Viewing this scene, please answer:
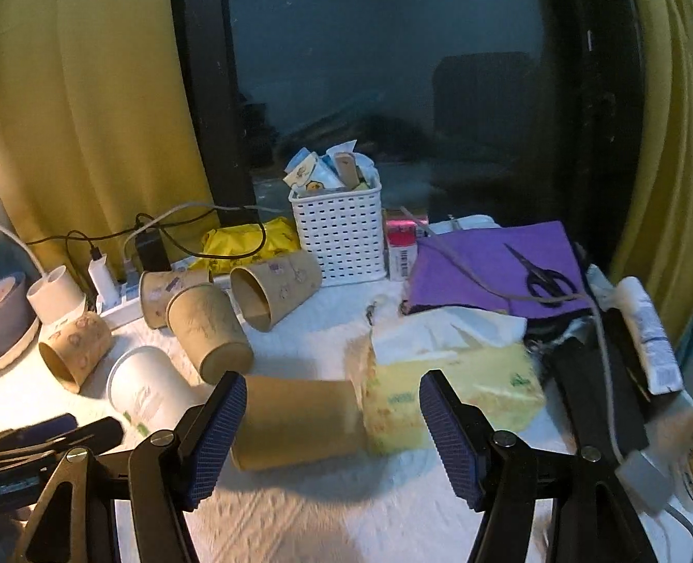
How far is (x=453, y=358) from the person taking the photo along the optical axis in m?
0.20

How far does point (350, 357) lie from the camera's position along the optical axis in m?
0.29

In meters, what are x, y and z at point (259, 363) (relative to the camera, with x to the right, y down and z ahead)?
(-0.082, 0.077, 0.287)

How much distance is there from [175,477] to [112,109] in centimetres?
40.8

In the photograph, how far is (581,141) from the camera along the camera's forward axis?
1.874ft

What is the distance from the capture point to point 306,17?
0.36 meters

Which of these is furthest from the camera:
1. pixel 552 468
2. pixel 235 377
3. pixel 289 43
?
pixel 289 43

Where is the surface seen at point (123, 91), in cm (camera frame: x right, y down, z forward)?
(-25.9, -22.8, 25.7)

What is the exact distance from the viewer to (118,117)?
27.4 cm

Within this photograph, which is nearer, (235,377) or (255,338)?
(235,377)

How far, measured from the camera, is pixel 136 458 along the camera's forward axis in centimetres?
5.9

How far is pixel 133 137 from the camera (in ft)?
0.97

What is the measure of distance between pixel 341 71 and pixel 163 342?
18.19 inches

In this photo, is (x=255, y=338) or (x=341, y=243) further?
(x=341, y=243)

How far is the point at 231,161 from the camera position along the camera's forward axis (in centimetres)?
40.5

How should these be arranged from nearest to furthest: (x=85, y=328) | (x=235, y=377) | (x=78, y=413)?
(x=235, y=377), (x=78, y=413), (x=85, y=328)

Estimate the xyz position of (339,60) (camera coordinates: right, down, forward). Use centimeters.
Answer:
(-0.8, -34.6, 41.2)

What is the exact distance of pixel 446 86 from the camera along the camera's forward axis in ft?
1.66

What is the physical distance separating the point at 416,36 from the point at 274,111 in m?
0.30

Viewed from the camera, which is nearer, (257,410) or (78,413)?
(257,410)

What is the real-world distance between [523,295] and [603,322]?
0.300 ft

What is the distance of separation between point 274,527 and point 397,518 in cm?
8.0

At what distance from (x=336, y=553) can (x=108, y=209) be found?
45.8cm
